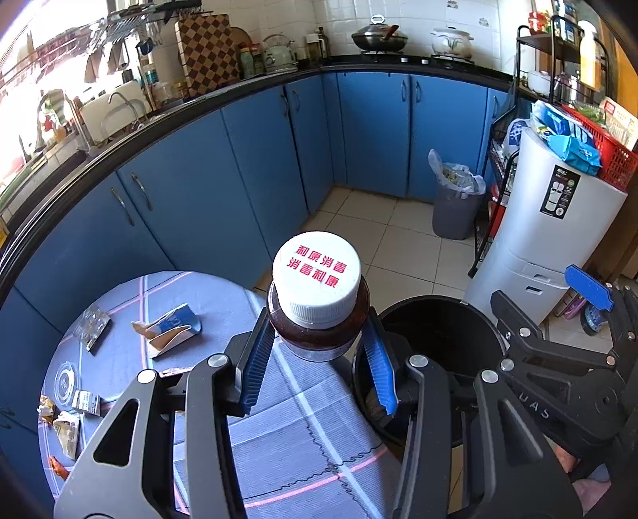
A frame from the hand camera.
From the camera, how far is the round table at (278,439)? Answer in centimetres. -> about 17.3 centimetres
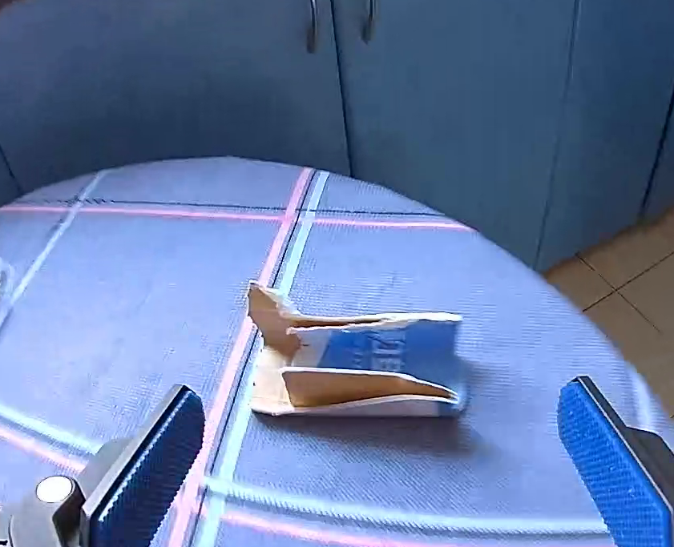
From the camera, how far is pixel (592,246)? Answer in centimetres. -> about 103.7 centimetres
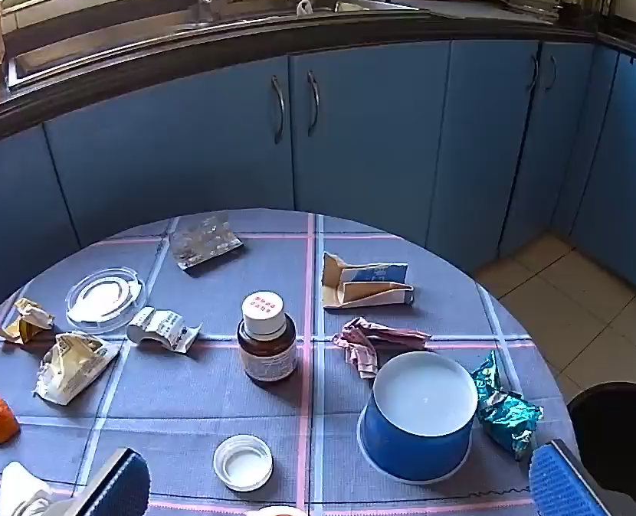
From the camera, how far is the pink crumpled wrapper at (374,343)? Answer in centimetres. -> about 39.0 centimetres
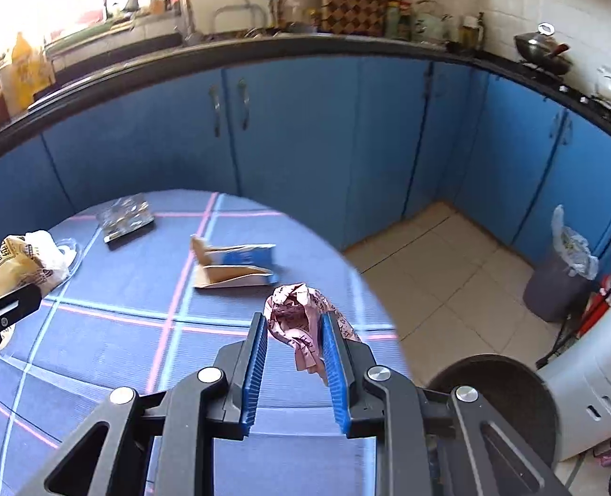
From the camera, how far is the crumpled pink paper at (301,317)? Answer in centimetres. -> about 12.2 centimetres
